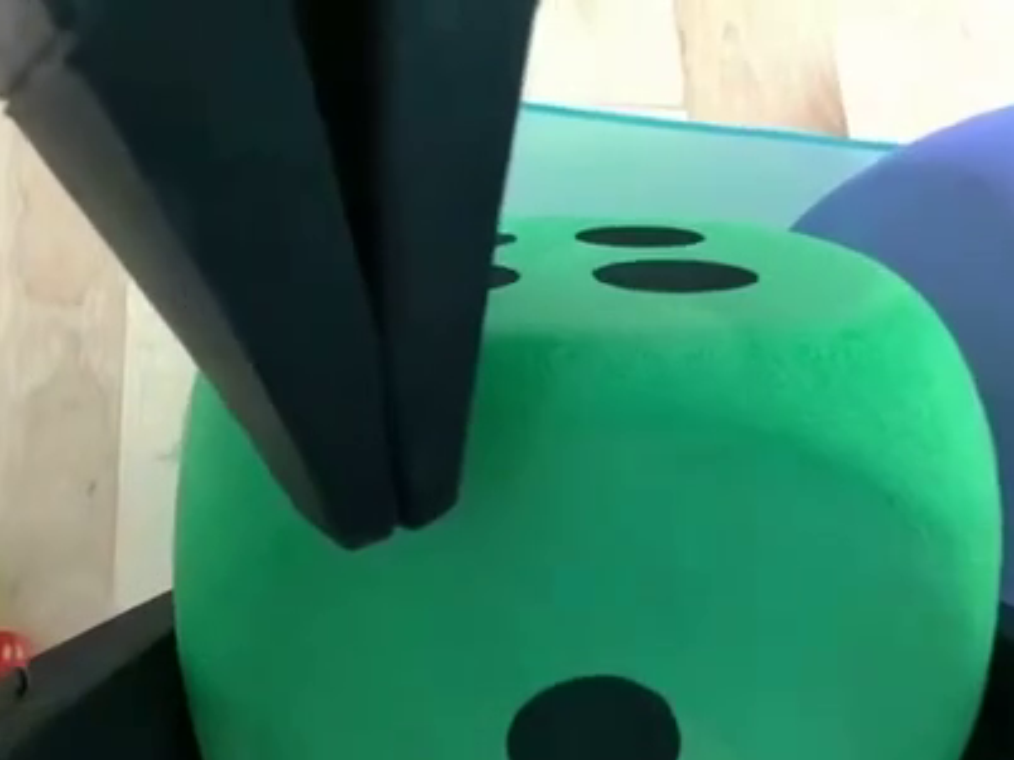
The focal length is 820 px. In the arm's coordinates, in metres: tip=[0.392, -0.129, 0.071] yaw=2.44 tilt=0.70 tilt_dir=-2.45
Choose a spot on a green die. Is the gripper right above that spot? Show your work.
Green die: at (606, 698)
Where the gripper would land: (559, 600)
Error right in the image ≈ -0.003 m
Error up in the image ≈ -0.014 m
Image right, in the arm's axes = (cos(yaw), sin(yaw)) = (cos(2.44), sin(2.44)) = (-0.764, 0.645)
Image up, in the arm's axes = (-sin(yaw), cos(yaw)) = (-0.645, -0.764)
Move = error right × image right + error up × image up = -0.003 × (-0.764, 0.645) + (-0.014) × (-0.645, -0.764) = (0.011, 0.009) m
Goal = tip + move = (0.392, -0.129) + (0.011, 0.009) = (0.403, -0.120) m
Distance to move = √(0.011² + 0.009²) = 0.014 m
Lined up (within 0.02 m)? 0.014 < 0.02, so yes
